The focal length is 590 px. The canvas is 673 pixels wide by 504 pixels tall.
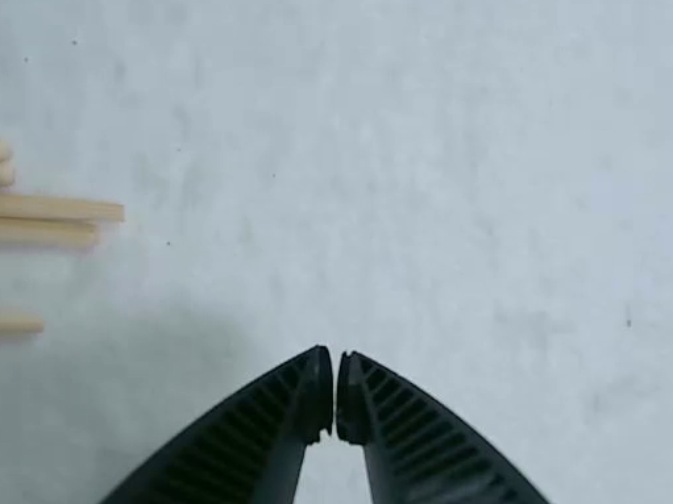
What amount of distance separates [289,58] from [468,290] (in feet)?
0.284

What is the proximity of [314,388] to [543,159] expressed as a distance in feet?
0.392

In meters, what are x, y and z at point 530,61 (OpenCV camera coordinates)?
(0.067, -0.066, 0.204)

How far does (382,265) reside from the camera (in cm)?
17.0

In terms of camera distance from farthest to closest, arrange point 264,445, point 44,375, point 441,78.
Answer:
point 441,78 > point 44,375 > point 264,445

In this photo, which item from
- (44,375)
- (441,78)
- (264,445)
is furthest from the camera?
(441,78)

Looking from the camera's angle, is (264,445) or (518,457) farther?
(518,457)

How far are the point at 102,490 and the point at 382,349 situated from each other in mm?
77

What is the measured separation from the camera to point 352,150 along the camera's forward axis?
17.7cm

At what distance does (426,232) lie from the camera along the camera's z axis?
17.7cm

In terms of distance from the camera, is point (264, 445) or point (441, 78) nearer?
point (264, 445)

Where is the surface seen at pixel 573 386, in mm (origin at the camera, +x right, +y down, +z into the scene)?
(73, 41, 178)

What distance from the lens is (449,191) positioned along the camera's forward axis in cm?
18.3

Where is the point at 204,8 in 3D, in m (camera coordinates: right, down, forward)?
(-0.037, -0.069, 0.175)

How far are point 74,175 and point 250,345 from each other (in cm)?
6.1

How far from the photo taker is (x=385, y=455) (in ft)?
0.319

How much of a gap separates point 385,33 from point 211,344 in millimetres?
111

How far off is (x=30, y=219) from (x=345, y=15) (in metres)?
0.108

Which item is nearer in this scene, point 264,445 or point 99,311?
point 264,445

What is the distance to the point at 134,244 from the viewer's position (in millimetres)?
153

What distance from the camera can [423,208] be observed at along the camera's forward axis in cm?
17.9

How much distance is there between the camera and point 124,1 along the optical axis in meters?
0.169

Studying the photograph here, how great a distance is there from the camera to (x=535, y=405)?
173 millimetres
